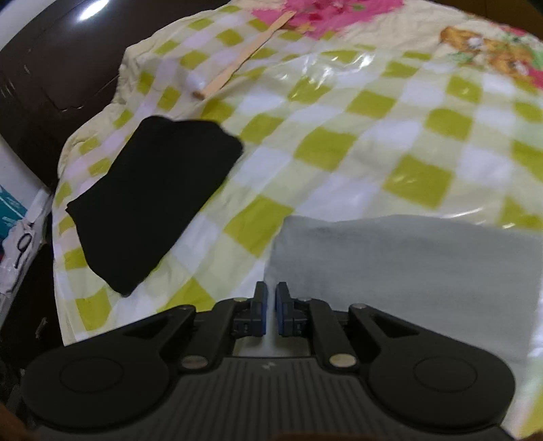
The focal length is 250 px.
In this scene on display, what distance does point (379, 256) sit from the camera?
15.2 cm

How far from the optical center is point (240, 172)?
0.29m

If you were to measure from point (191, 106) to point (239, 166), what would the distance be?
22.2 cm

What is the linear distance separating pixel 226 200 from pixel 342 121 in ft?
0.55

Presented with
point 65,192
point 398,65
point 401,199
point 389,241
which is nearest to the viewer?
point 389,241

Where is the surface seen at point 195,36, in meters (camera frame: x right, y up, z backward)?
(-0.173, 0.454, -0.464)

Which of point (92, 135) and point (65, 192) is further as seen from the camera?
point (92, 135)

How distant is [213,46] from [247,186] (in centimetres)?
42.2

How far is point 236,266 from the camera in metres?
0.23

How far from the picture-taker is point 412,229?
150mm

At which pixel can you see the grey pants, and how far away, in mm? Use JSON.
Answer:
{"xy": [407, 267], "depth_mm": 142}

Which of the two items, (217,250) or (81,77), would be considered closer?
(217,250)

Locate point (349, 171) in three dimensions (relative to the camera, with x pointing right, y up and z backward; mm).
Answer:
(78, 52, -231)

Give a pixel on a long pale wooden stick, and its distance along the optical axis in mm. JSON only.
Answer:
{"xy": [244, 54], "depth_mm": 474}

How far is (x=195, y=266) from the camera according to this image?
0.25 m

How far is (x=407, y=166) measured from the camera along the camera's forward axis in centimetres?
20.7

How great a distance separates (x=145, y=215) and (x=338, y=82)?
337 millimetres

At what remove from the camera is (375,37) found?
41.1 cm

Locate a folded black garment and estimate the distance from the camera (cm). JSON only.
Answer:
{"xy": [152, 200], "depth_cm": 28.3}

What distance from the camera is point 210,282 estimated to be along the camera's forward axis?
0.23 m
